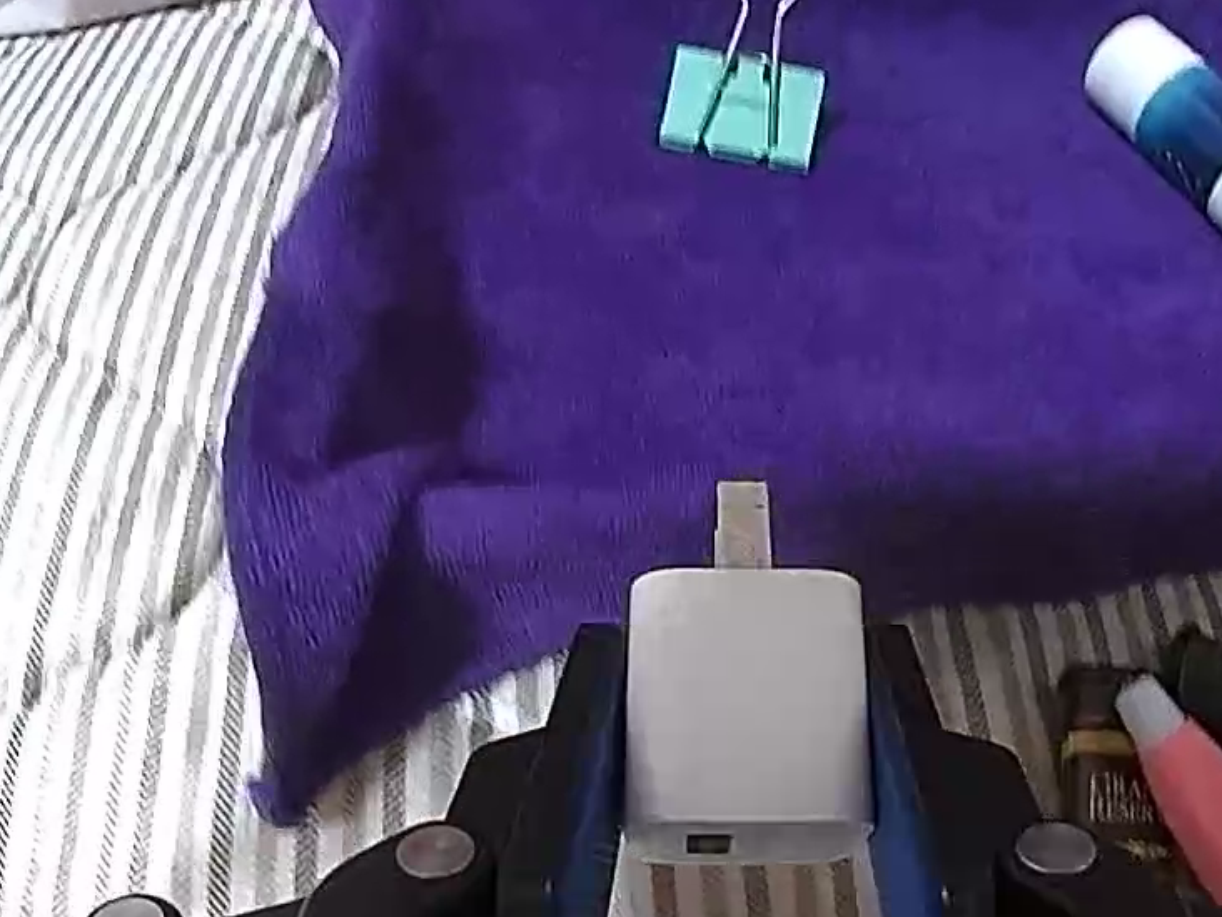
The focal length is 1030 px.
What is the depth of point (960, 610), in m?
0.204
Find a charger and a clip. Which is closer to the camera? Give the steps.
Charger: at (740, 655), depth ~ 10.2 cm
Clip: at (740, 106), depth ~ 27.0 cm
Compare the depths: 10.2 < 27.0
Answer: charger
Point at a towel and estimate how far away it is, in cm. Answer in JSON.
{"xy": [1000, 369], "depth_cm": 24.1}
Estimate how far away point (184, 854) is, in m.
0.150
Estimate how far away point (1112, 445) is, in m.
0.232
